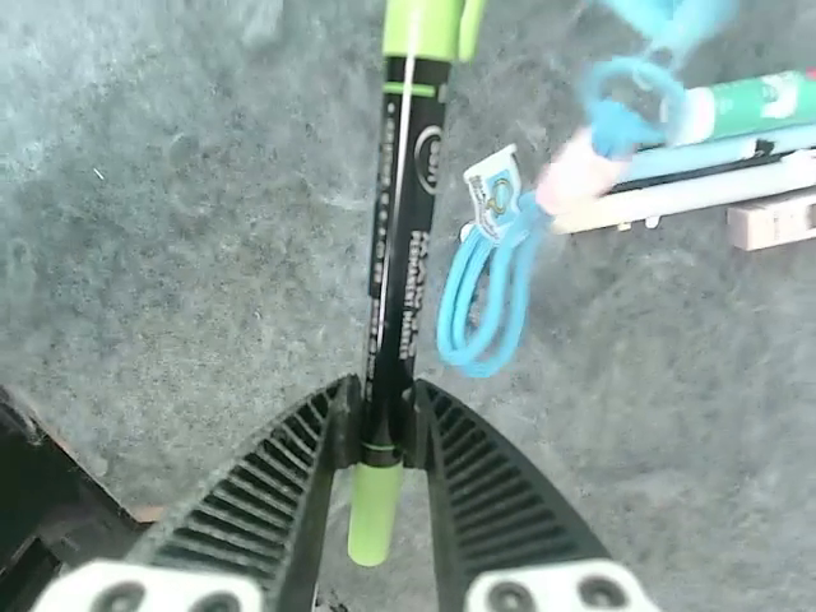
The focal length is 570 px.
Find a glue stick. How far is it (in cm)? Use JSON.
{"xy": [772, 101], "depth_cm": 21.6}
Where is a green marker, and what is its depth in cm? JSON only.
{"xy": [429, 35], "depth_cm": 10.4}
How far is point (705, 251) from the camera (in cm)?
24.1
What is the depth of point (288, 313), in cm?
24.0
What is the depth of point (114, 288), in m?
0.234
